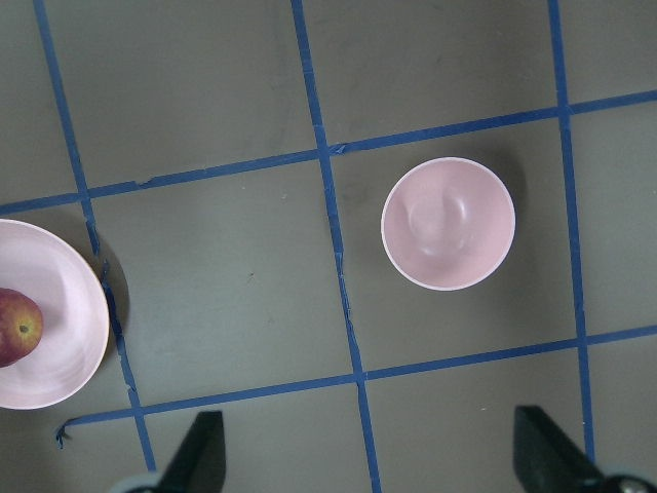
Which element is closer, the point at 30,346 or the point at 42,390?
the point at 30,346

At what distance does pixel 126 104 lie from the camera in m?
0.461

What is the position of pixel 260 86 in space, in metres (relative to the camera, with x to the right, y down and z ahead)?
(-0.067, -0.155, 0.457)

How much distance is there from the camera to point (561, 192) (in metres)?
0.472

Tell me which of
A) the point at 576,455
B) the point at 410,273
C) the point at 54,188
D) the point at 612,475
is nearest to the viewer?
the point at 576,455

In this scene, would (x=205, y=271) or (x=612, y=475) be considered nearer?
(x=205, y=271)

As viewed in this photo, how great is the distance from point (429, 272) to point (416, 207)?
0.216 feet

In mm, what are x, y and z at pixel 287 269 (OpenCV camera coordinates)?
(-43, 22, 488)

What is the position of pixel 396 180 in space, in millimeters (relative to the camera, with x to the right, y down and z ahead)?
(66, -67, 472)

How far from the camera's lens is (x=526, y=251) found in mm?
483

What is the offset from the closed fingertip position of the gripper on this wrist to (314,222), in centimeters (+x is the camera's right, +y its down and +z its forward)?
(-2.7, -8.4, 31.9)

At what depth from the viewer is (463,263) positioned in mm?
460

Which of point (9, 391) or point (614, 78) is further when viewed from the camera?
point (9, 391)

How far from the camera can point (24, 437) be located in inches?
20.57

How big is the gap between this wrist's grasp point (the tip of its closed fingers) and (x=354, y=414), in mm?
375

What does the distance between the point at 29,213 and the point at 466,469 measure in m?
0.536

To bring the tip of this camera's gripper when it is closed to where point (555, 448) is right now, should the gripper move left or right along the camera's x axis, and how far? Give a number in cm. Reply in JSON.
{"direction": "right", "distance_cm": 4.5}

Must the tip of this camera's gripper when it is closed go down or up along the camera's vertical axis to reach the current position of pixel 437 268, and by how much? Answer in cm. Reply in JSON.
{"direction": "up", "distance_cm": 3.8}

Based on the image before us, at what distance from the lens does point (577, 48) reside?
1.471 feet

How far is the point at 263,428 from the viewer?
0.518 meters

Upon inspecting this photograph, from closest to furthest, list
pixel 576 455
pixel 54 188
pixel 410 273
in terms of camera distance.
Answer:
1. pixel 576 455
2. pixel 410 273
3. pixel 54 188

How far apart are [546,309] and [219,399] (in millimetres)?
358

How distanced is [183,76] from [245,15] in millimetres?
82

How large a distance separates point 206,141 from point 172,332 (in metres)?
0.201

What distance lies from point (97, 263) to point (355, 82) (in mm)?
317

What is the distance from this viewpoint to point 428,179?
0.453 metres

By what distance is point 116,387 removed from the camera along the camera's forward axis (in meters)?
0.511
